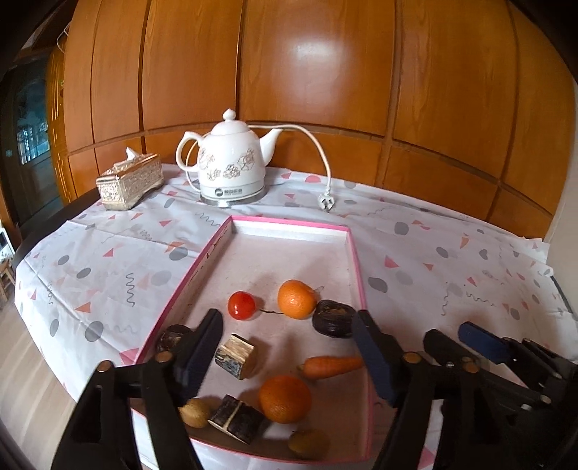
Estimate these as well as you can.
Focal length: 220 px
Roughly where is the white electric kettle relative to the camera, in metres? Use x right, y down, z forward for the axes and give x, y, z.
=> (-0.104, -0.168, 0.389)
Give three numbers, x, y, z, in metres: the position of the carrot relative to the camera, with axes x right, y down, z forward.
=> (0.036, 0.093, 0.161)
